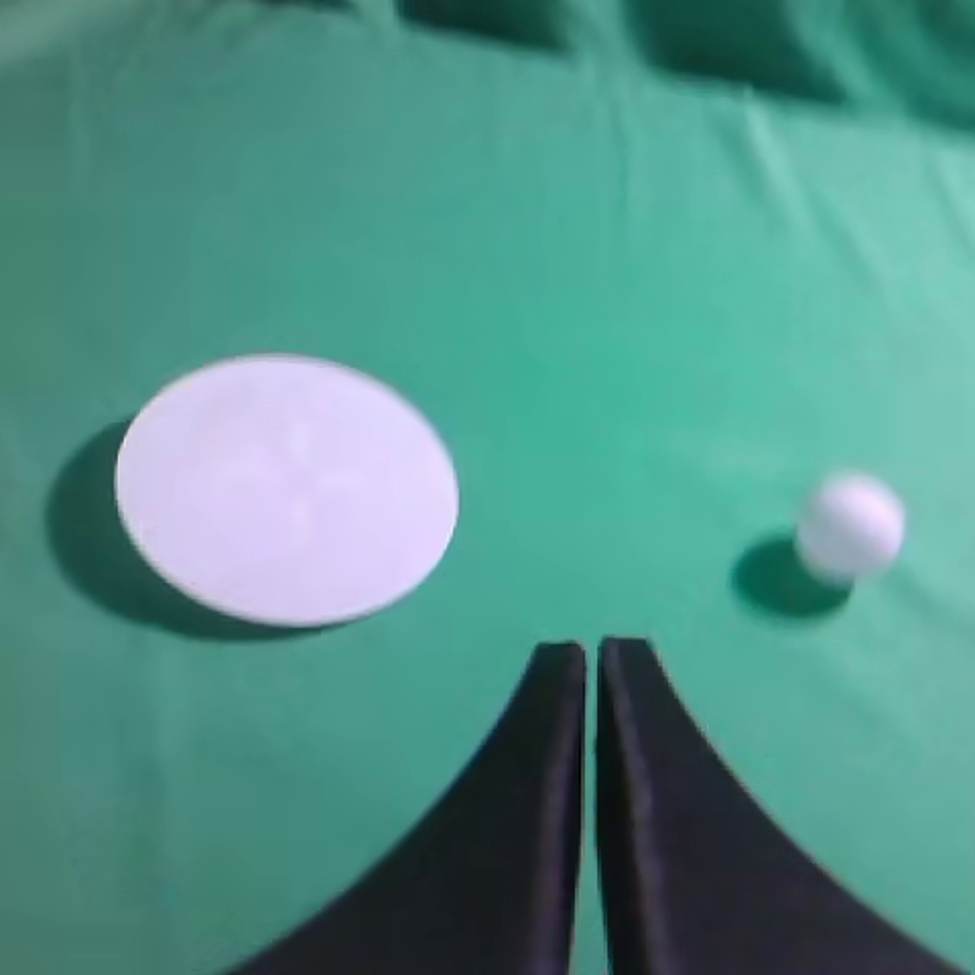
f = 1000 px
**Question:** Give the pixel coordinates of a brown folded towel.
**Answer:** Brown folded towel not found

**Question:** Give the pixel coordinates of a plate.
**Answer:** (287, 492)

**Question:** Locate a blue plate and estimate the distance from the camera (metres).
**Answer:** No blue plate visible

